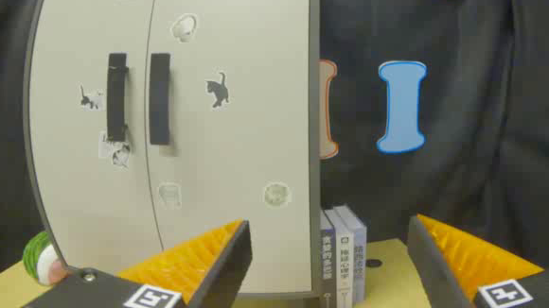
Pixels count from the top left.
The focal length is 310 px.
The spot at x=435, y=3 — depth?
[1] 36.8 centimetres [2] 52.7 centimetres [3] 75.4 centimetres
3

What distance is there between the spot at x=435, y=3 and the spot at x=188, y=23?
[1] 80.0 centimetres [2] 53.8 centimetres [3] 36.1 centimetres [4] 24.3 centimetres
1

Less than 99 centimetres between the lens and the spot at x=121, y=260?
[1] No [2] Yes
2

